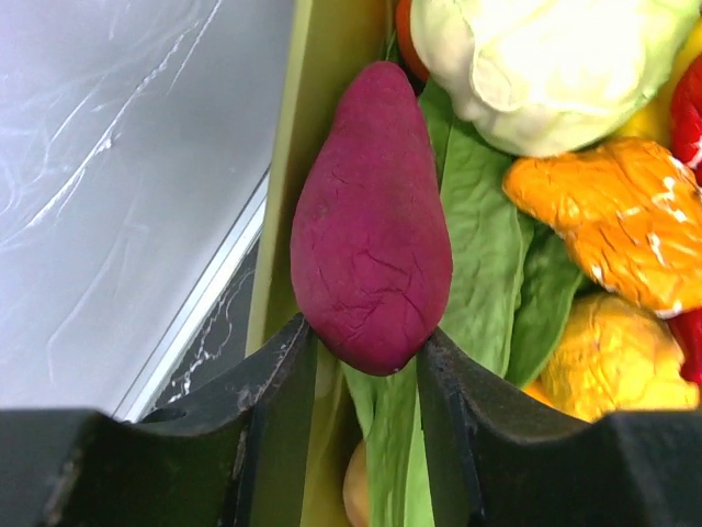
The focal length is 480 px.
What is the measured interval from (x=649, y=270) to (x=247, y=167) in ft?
0.813

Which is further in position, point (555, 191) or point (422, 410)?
point (555, 191)

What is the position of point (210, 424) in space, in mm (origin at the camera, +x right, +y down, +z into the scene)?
(-20, 23, 69)

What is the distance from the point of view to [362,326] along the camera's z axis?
0.114 m

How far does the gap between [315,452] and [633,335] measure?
15.5cm

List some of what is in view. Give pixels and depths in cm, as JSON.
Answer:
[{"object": "pale cabbage", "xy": [542, 66], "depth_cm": 14.1}, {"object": "basket", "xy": [295, 165], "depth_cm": 15.7}]

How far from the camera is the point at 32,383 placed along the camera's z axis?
0.272 m

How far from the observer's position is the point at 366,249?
0.382ft

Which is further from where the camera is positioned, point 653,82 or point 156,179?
point 156,179

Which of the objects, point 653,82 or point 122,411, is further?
point 122,411

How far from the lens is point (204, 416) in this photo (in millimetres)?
73

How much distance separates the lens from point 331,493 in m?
0.246

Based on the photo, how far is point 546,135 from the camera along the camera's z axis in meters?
0.158

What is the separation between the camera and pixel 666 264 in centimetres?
15.1

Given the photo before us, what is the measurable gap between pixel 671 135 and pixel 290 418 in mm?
167

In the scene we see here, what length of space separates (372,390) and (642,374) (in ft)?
0.343

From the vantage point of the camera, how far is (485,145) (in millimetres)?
190

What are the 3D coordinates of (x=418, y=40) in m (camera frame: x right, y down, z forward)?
(0.024, -0.078, 0.165)
